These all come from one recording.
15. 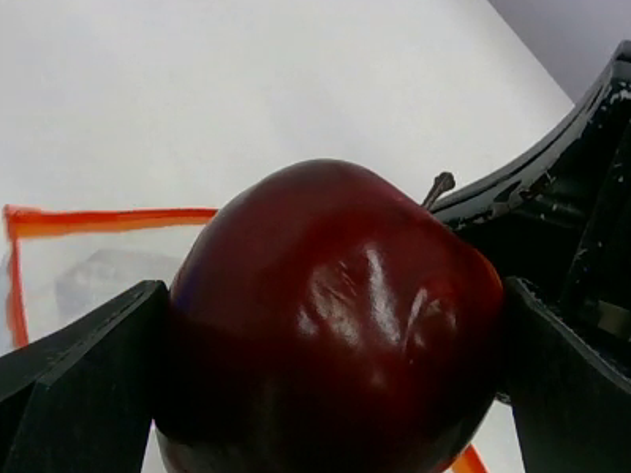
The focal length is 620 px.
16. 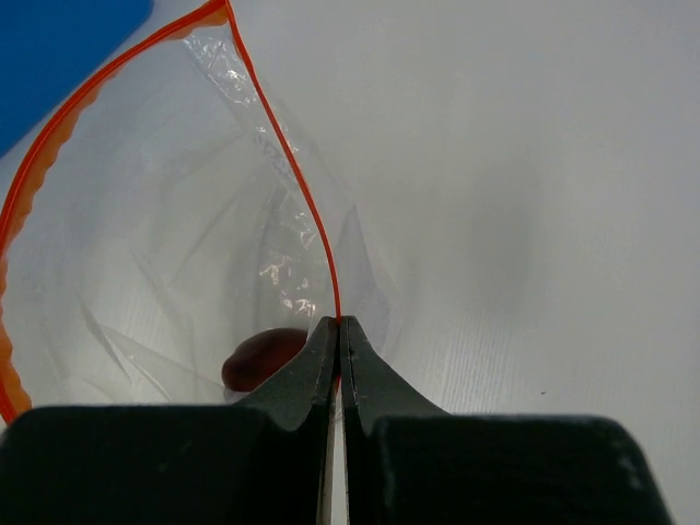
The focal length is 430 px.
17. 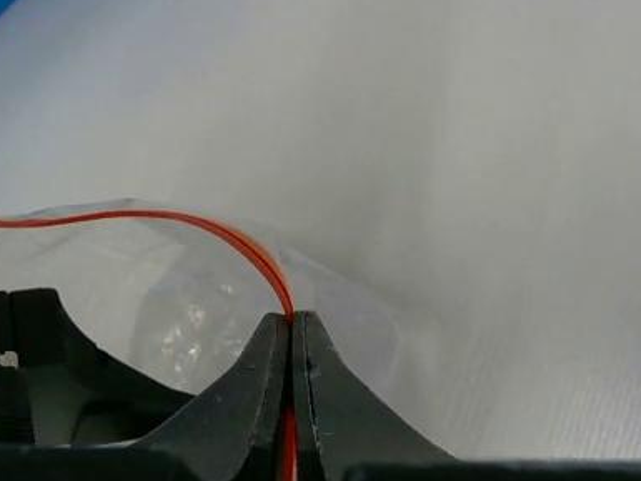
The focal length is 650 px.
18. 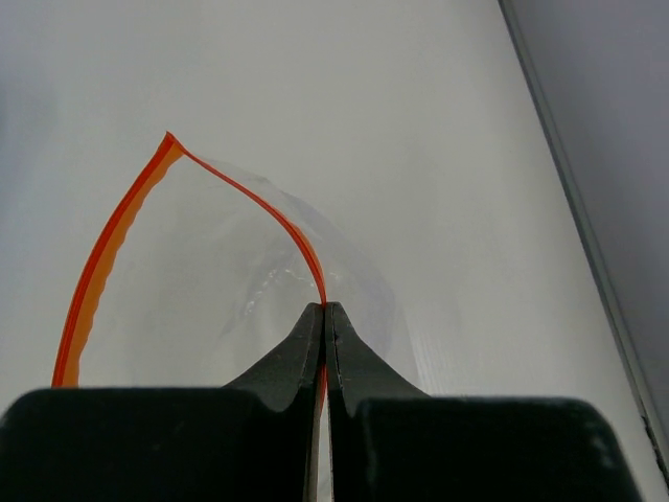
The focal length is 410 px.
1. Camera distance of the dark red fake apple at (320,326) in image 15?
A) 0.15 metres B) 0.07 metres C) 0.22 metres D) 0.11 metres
D
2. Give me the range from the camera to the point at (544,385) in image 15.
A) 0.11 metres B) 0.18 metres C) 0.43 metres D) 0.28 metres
A
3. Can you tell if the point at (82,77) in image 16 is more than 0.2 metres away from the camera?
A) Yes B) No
A
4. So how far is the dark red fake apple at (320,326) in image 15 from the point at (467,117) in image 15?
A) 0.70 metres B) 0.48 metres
B
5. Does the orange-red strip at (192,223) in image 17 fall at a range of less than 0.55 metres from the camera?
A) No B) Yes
B
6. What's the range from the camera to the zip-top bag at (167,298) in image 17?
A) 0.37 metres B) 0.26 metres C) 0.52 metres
A
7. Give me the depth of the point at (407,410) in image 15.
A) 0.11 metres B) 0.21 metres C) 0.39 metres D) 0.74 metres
A
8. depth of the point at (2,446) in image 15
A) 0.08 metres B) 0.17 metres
A
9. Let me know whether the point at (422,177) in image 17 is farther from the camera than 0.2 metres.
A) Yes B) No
A
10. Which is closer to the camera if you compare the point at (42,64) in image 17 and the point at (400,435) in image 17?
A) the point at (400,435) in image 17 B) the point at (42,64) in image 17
A
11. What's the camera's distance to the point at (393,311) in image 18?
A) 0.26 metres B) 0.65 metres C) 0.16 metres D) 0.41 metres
D
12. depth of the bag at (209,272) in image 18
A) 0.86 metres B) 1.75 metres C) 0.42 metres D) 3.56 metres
C
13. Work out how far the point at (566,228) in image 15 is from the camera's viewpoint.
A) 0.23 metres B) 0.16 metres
B
